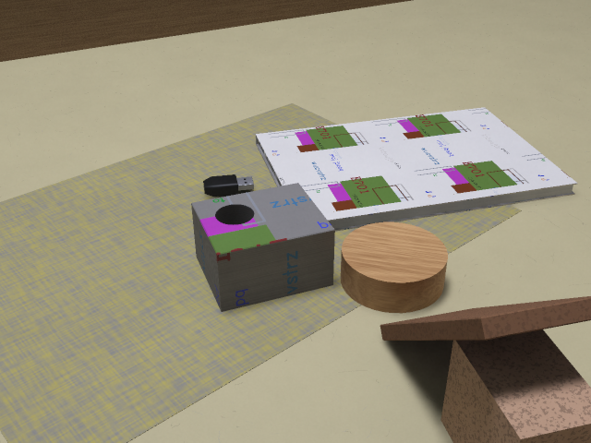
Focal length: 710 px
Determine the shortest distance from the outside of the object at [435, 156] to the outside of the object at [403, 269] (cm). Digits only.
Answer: 3.0
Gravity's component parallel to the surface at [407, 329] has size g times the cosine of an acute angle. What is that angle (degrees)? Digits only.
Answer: 0
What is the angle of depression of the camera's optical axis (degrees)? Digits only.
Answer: 33
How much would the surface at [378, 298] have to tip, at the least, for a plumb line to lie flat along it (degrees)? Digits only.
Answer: 0
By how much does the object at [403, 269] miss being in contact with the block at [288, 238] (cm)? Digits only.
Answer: 0.5
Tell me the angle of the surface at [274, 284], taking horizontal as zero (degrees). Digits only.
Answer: 90
